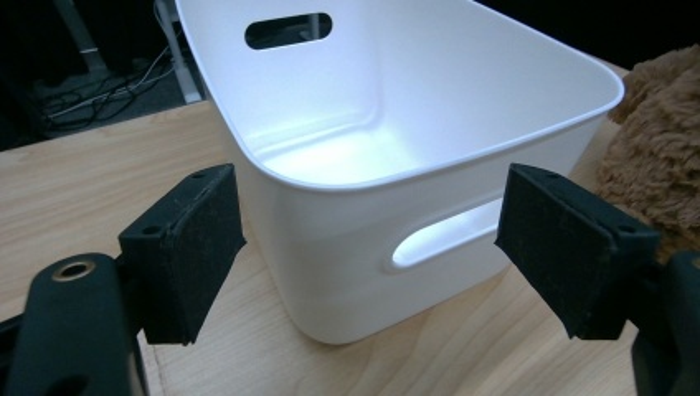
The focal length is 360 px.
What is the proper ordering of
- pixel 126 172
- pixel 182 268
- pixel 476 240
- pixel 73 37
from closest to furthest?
pixel 182 268 < pixel 476 240 < pixel 126 172 < pixel 73 37

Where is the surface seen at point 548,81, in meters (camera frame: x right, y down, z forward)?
(0.119, -0.070, 0.213)

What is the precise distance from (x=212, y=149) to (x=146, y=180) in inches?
2.69

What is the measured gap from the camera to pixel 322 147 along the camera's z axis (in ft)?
1.190

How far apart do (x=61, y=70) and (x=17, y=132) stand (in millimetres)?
671

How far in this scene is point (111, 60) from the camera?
1.748 metres

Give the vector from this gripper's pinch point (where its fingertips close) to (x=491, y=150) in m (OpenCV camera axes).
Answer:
(0.049, -0.013, 0.027)

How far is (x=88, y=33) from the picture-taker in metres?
1.676

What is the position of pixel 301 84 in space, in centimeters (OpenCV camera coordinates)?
(-4.8, -11.1, 35.1)

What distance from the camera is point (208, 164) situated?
34.8cm

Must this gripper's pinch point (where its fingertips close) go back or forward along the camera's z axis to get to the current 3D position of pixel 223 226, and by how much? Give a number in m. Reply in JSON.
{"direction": "back", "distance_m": 0.020}

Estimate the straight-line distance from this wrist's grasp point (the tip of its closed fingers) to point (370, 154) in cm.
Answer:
25.4

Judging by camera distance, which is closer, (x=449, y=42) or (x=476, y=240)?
(x=476, y=240)

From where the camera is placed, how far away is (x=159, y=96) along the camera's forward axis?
1.652m

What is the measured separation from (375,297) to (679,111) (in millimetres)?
236

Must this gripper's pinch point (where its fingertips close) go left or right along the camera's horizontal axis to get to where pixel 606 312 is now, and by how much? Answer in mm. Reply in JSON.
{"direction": "right", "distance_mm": 42}

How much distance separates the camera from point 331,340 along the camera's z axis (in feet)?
0.684

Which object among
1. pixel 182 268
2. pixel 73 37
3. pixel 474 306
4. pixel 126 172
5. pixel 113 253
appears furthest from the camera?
pixel 73 37

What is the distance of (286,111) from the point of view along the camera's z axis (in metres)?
0.358

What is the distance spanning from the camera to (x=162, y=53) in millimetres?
1838

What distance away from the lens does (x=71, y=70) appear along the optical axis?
1739mm

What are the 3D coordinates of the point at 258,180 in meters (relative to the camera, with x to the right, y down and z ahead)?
(-0.033, -0.006, 0.130)

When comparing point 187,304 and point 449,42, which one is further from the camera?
point 449,42

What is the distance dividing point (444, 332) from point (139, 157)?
0.321 m

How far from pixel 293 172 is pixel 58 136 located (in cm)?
155.5

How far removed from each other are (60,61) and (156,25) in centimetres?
46.9
